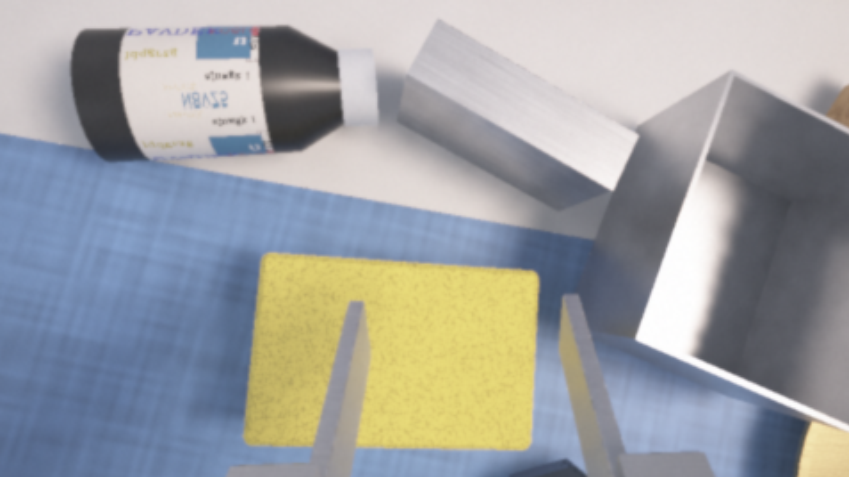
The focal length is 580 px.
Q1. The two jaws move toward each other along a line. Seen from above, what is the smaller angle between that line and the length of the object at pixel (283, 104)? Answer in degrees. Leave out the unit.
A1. 4

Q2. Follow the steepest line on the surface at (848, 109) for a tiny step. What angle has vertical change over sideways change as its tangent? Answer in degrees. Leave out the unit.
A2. 90

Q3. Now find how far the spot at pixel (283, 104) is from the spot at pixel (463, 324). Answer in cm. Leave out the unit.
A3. 10.3

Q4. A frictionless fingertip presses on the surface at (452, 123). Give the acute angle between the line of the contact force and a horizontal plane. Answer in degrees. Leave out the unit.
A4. 0

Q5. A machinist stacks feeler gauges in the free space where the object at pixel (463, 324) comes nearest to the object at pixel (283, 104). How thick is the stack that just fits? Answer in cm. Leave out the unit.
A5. 3.9

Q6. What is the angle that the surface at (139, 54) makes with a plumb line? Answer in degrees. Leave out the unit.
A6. 74

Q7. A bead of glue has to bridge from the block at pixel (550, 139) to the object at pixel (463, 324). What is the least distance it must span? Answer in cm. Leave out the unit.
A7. 3.6

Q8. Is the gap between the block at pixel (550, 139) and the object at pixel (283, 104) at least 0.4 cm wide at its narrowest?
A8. Yep.

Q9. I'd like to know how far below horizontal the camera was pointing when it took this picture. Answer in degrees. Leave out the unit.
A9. 82

